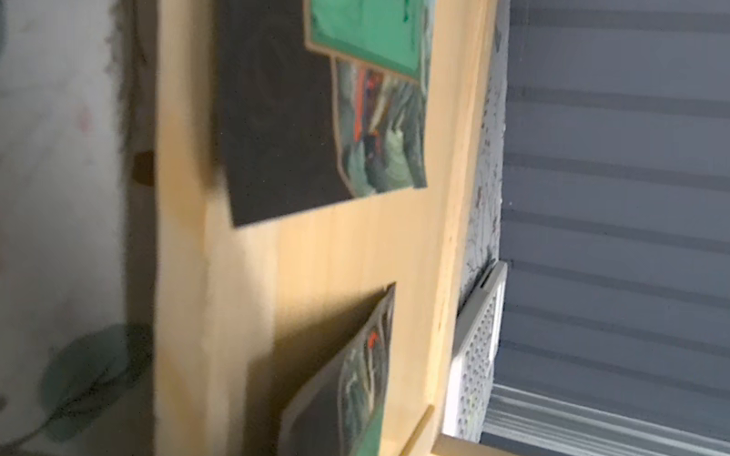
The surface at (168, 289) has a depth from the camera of 3.0 inches.
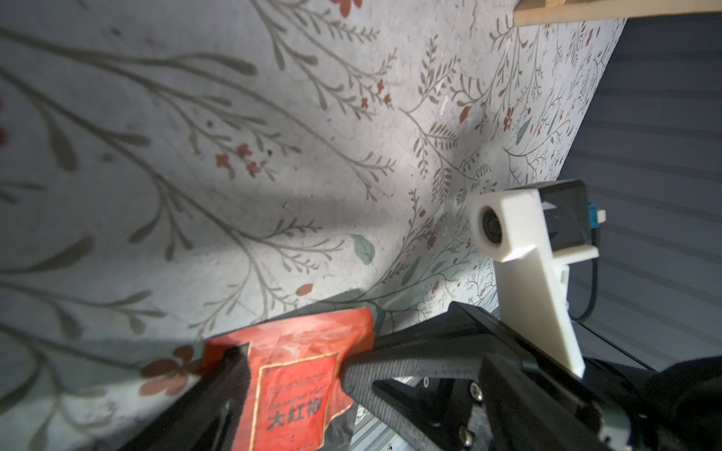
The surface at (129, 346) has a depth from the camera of 2.7 inches.
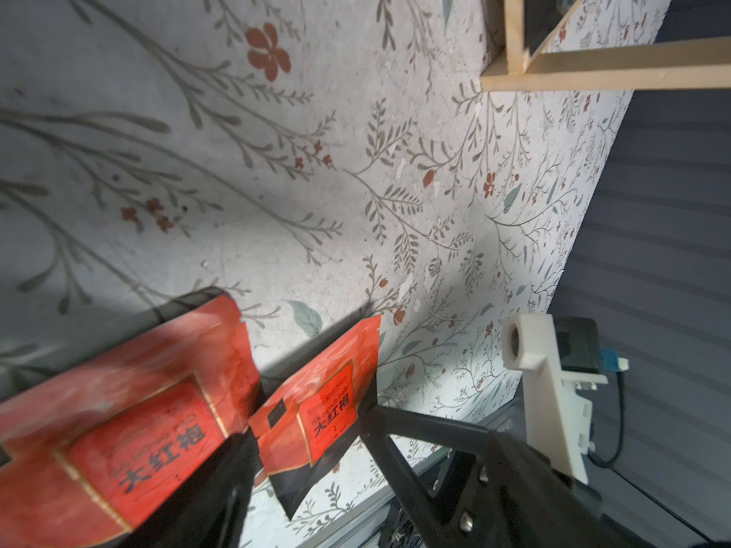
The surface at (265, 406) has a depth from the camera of 5.0 inches.
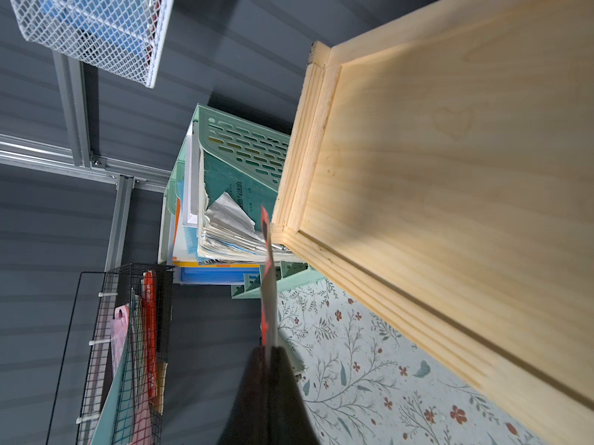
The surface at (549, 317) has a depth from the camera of 4.3 inches.
